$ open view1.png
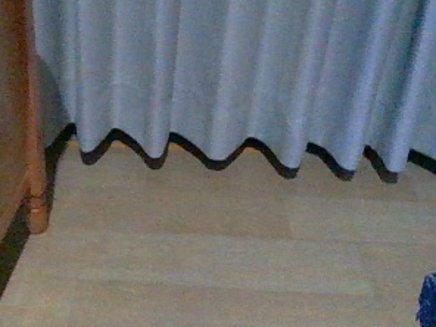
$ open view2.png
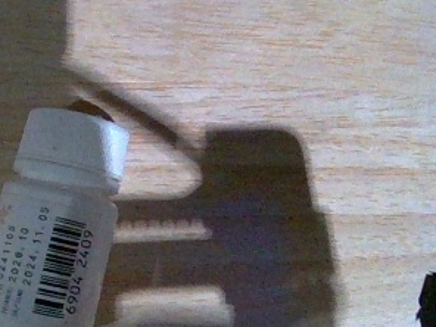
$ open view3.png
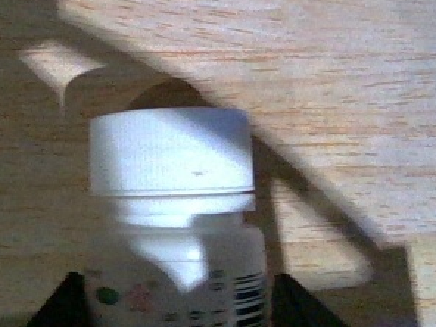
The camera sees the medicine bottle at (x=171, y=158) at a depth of 84 mm.
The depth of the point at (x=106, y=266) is 86 mm.
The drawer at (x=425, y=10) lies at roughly 132 mm from the camera.
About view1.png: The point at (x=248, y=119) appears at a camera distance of 1119 mm.
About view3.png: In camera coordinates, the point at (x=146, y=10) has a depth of 113 mm.
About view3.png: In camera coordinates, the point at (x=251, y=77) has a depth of 119 mm.
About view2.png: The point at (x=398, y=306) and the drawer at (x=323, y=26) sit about 82 mm from each other.
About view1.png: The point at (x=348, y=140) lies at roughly 1115 mm from the camera.
